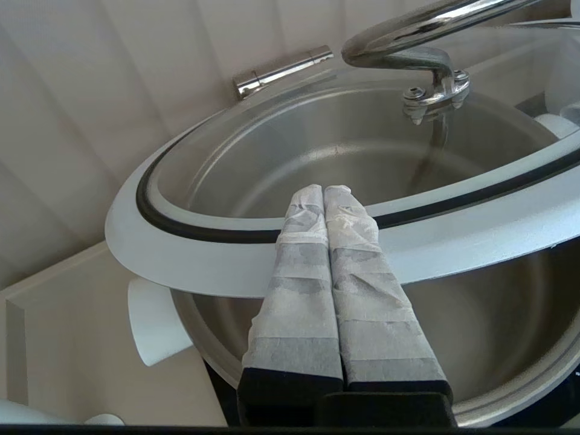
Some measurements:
**What's the range from the camera to the surface at [238, 40]? Answer in meters.**
About 0.384 m

**What's the range from the camera to the surface at [108, 26]? Answer in meters.**
About 0.323 m

**What's the range from the camera to the surface at [52, 98]? Answer in meters.**
About 0.343 m

**What's the range from the camera to the surface at [176, 327]? Answer in meters.**
About 0.294 m

**What's the range from the camera to the surface at [576, 357]? Answer in meters.**
About 0.212 m

**What's the range from the camera to the surface at [215, 58]? Answer in meters.**
About 0.387 m

**Give the depth of the surface at [156, 404] relative to the camera. Answer in meters.**
About 0.351 m

